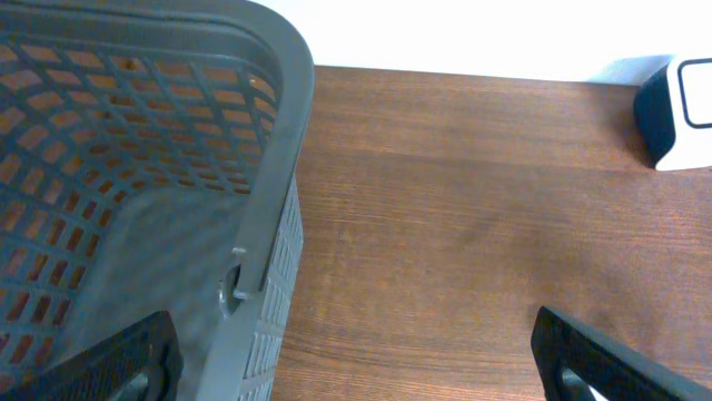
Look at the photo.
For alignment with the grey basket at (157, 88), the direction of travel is left.
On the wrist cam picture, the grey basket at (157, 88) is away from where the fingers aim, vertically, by 0.025 m up.
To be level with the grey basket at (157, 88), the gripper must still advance 0.243 m.
